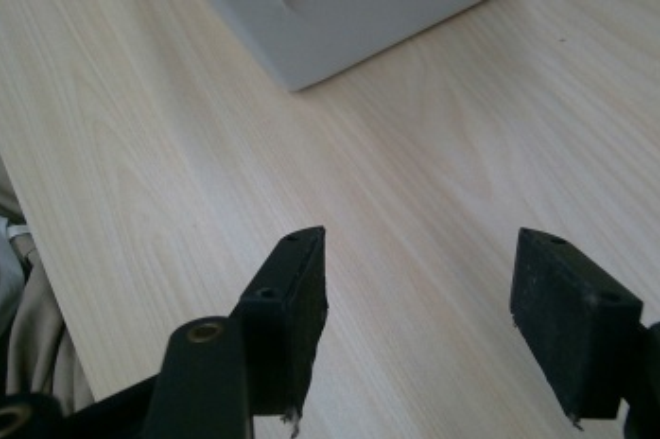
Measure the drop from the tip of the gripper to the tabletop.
The tips are 9.7 centimetres up.
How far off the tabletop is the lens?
The camera is at 20.8 centimetres.
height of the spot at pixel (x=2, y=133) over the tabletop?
Its height is 0.0 centimetres.
